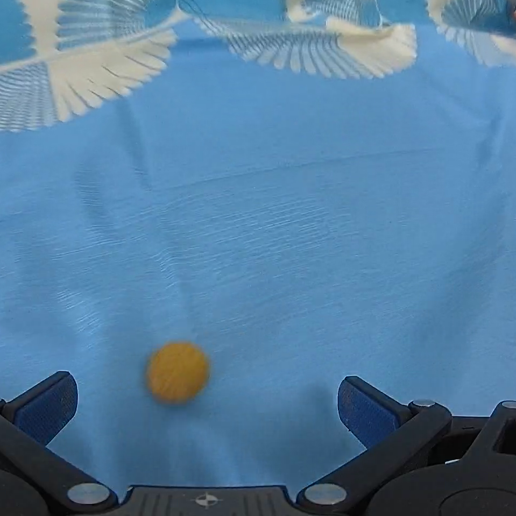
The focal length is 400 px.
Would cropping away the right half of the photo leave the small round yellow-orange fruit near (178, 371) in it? yes
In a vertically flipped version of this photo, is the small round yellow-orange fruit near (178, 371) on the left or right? left
